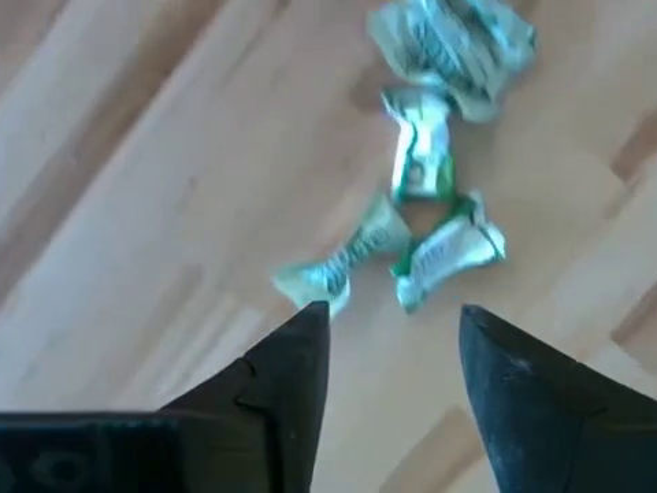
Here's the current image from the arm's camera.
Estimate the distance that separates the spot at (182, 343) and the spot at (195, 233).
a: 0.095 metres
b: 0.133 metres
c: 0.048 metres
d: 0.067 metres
c

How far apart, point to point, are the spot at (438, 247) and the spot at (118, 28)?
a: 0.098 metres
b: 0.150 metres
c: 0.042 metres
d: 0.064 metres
b

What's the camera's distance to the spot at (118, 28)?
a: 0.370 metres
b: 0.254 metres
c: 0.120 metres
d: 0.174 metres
d

